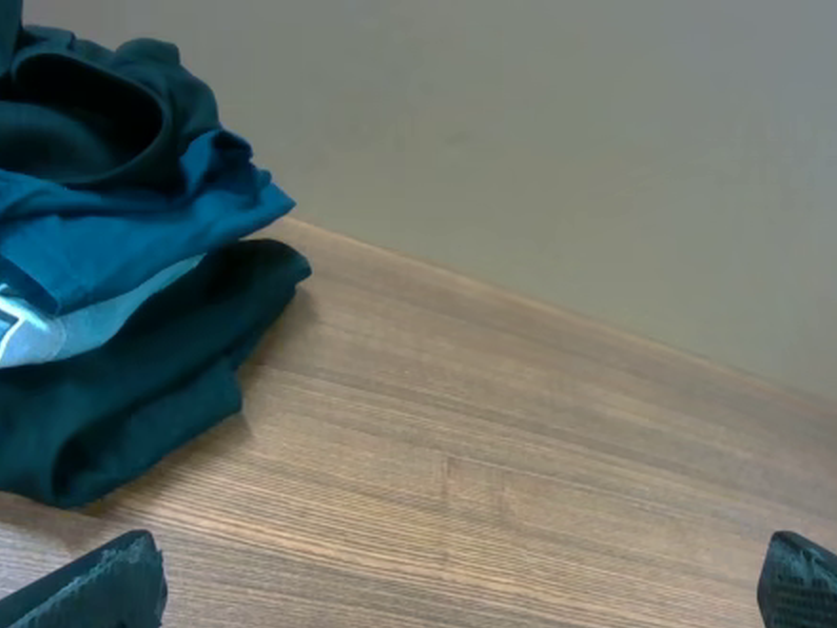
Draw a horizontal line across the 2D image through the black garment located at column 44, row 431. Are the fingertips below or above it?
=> The fingertips appear below the black garment located at column 44, row 431 in the 2D image.
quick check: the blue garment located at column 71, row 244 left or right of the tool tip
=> Left.
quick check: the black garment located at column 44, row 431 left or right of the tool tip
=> Left.
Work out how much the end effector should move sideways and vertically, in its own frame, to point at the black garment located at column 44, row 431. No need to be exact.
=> It's 0.17 metres left and 0.07 metres down in the gripper's frame.
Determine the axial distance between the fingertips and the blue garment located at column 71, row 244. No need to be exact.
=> 0.18 metres in the pointing direction.
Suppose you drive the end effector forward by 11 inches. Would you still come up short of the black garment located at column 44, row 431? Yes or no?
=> no
